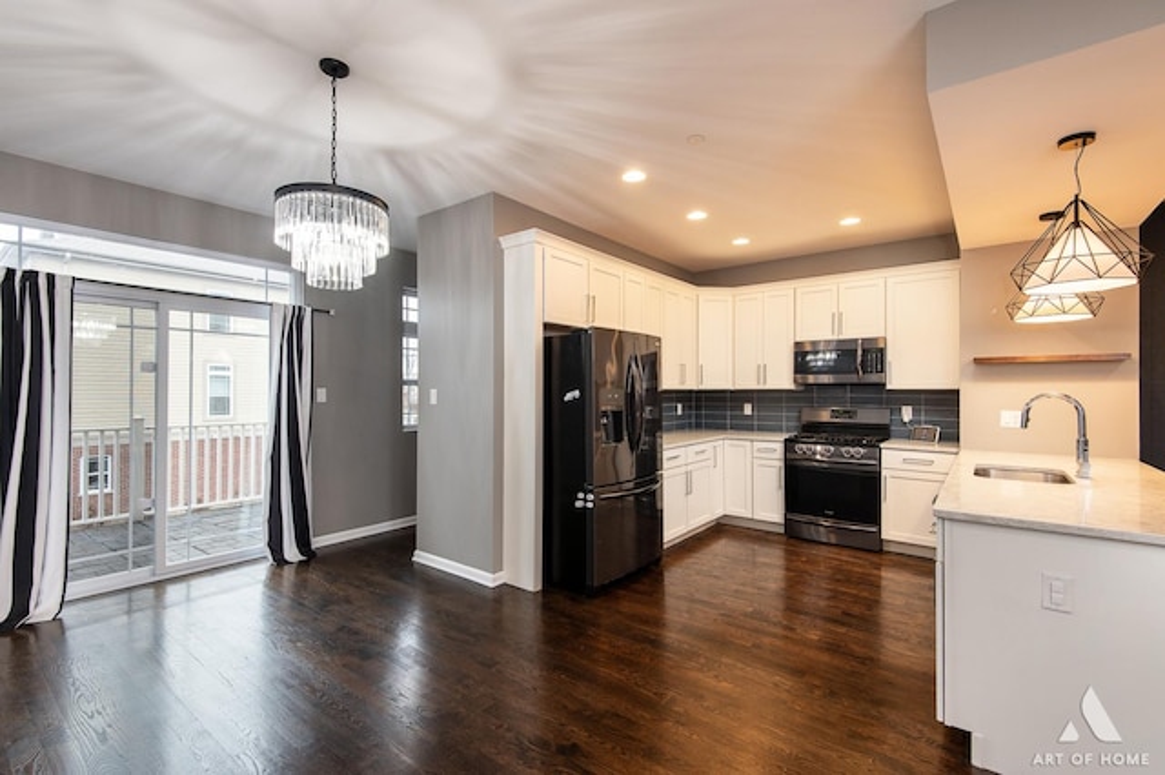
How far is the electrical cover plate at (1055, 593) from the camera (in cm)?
179.1
